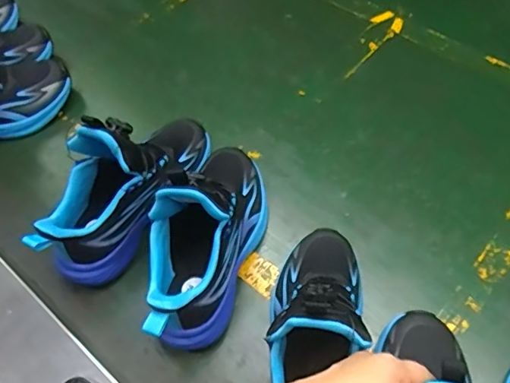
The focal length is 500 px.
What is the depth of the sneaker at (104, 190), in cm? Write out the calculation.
Edge pixels: (187, 118), (66, 278)
True size parallel to the image plane: about 21.6 cm
Size in the image = sqrt((187 - 66)^2 + (278 - 118)^2) = 201 px
Distance = focal length * true size / size in the image = 500 * 21.6 / 201 = 53.7 cm
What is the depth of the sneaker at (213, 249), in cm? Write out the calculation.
Edge pixels: (237, 148), (161, 340)
True size parallel to the image plane: about 20.9 cm
Size in the image = sqrt((237 - 161)^2 + (340 - 148)^2) = 206 px
Distance = focal length * true size / size in the image = 500 * 20.9 / 206 = 50.7 cm
